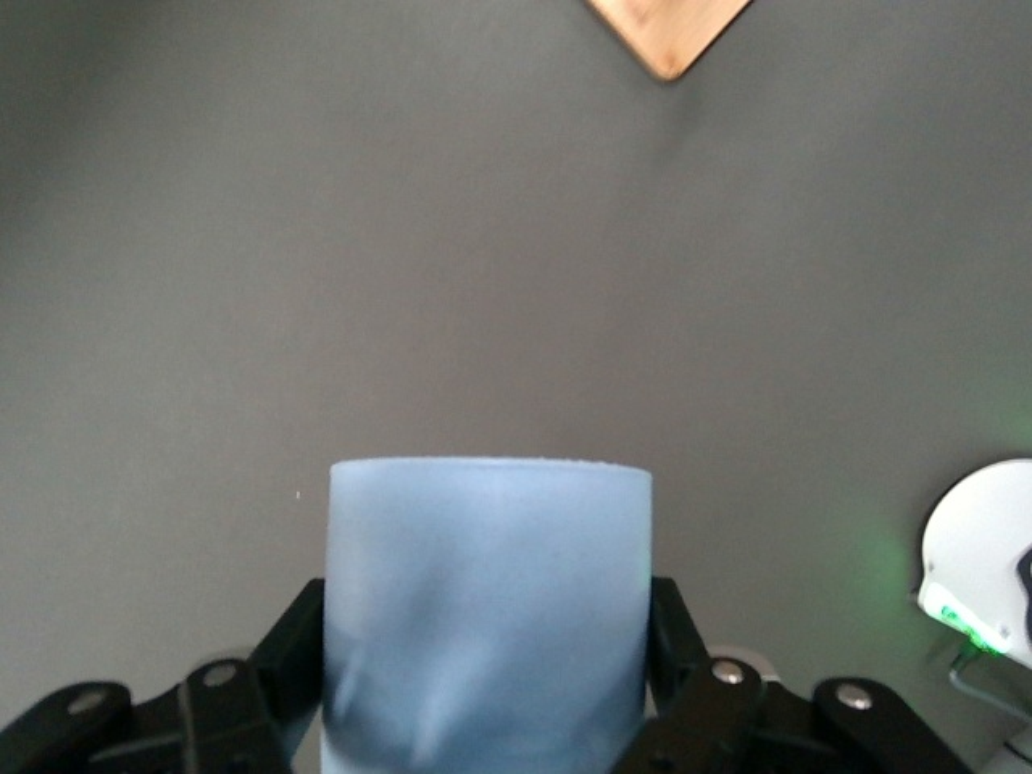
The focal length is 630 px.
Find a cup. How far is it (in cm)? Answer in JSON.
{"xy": [489, 579], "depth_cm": 10.5}
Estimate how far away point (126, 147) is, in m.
0.474
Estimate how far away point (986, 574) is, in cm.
48.1
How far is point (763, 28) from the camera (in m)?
0.447
